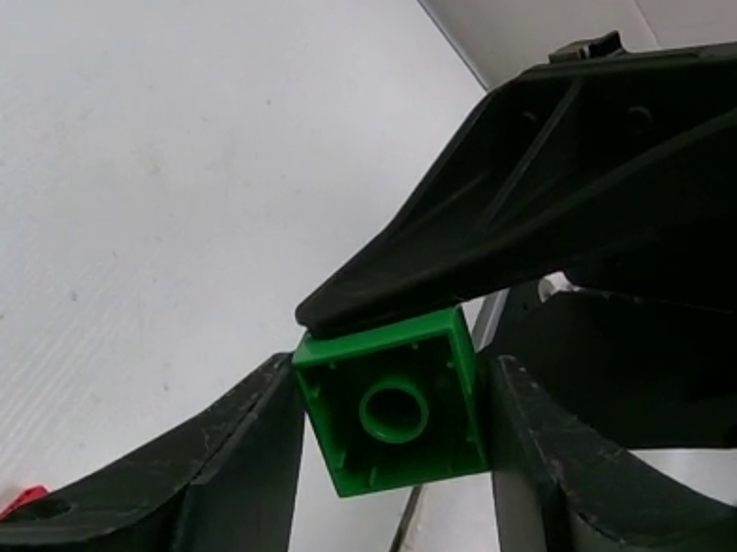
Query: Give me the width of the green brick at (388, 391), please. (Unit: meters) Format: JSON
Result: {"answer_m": 0.031}
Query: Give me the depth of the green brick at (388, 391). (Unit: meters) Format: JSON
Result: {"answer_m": 0.141}
